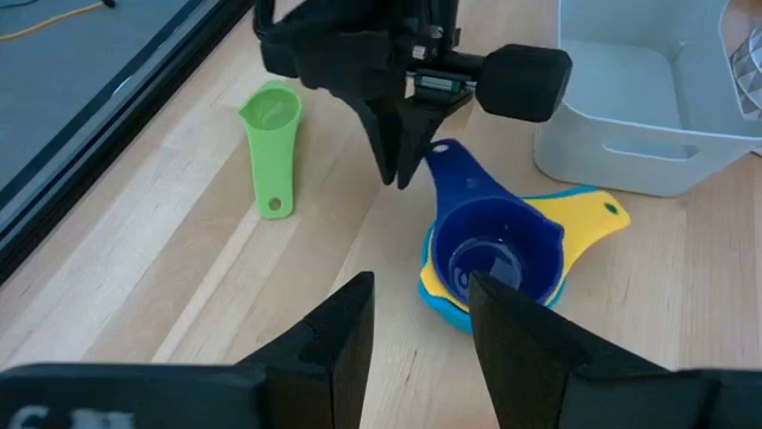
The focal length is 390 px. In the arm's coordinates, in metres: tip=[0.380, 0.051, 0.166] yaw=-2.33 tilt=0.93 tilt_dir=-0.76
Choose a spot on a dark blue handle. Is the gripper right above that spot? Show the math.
Dark blue handle: pixel (464, 182)
Where the gripper would land: (403, 388)
Offset right in the image ~ 0.040 m
Offset up in the image ~ 0.110 m
Image right, in the arm's axes = (cos(yaw), sin(yaw)) = (cos(-2.33), sin(-2.33)) = (-0.688, -0.725)
Image up, in the arm's axes = (-sin(yaw), cos(yaw)) = (0.725, -0.688)
Move = offset right * image right + offset up * image up = 0.040 * (-0.688, -0.725) + 0.110 * (0.725, -0.688) = (0.052, -0.105) m
New position = tip + move = (0.380, 0.051) + (0.052, -0.105) = (0.432, -0.054) m
Length of the move = sqrt(0.052**2 + (-0.105)**2) = 0.117 m
Lined up (within 0.02 m)? 0.117 >= 0.02, so no
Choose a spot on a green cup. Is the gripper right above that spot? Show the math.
Green cup: pixel (270, 111)
Where the gripper would land: (403, 388)
Offset right in the image ~ -0.116 m
Offset up in the image ~ 0.234 m
Image right, in the arm's axes = (cos(yaw), sin(yaw)) = (cos(-2.33), sin(-2.33)) = (-0.688, -0.725)
Image up, in the arm's axes = (-sin(yaw), cos(yaw)) = (0.725, -0.688)
Move = offset right * image right + offset up * image up = -0.116 * (-0.688, -0.725) + 0.234 * (0.725, -0.688) = (0.249, -0.077) m
New position = tip + move = (0.380, 0.051) + (0.249, -0.077) = (0.629, -0.026) m
Length of the move = sqrt(0.249**2 + (-0.077)**2) = 0.261 m
Lined up (within 0.02 m)? 0.261 >= 0.02, so no
